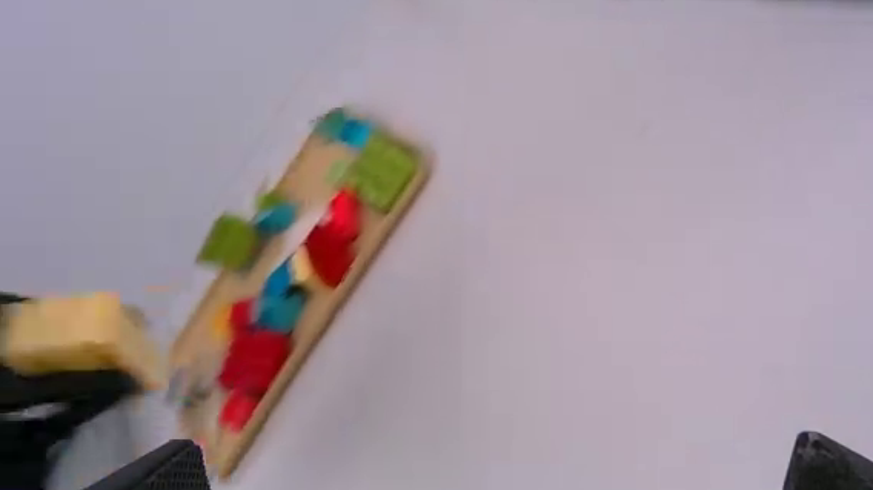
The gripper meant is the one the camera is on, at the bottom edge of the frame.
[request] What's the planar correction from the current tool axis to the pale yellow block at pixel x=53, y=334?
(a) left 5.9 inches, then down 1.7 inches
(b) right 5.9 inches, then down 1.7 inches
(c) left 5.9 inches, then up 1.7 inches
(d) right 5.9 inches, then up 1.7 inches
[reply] a
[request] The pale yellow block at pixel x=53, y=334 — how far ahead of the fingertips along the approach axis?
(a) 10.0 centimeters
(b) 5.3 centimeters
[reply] a
